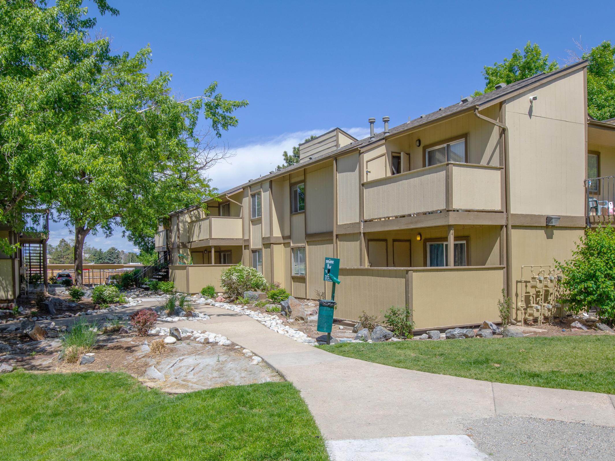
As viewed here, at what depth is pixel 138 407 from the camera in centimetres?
684

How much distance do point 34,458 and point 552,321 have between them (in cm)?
1239

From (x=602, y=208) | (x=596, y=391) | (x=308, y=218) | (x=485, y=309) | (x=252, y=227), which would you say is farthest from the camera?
(x=252, y=227)

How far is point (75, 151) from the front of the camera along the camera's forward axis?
1074cm

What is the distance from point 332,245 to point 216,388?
1127 cm

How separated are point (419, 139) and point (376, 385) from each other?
1036 centimetres

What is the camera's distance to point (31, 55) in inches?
432

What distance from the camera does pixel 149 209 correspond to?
807 inches

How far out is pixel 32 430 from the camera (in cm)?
679

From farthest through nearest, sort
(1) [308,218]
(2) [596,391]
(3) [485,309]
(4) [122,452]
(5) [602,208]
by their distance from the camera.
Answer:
(1) [308,218]
(5) [602,208]
(3) [485,309]
(2) [596,391]
(4) [122,452]

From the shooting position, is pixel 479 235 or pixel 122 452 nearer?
pixel 122 452

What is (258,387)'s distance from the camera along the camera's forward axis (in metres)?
7.19

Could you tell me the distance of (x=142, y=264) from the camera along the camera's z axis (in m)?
40.4

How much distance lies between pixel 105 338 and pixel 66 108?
5.48 meters

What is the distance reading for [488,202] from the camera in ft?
41.6

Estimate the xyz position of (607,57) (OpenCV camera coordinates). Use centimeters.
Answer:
(1972, -1138, 3221)

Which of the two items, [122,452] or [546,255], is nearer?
[122,452]

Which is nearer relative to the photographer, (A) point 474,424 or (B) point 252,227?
(A) point 474,424

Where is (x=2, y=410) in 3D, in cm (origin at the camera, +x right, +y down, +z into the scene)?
(-463, 274, 756)

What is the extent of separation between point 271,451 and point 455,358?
4.84 metres

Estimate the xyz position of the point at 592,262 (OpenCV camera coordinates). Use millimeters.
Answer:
(7192, 811, 12341)

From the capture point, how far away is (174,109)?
1523 cm

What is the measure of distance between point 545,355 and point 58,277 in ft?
130
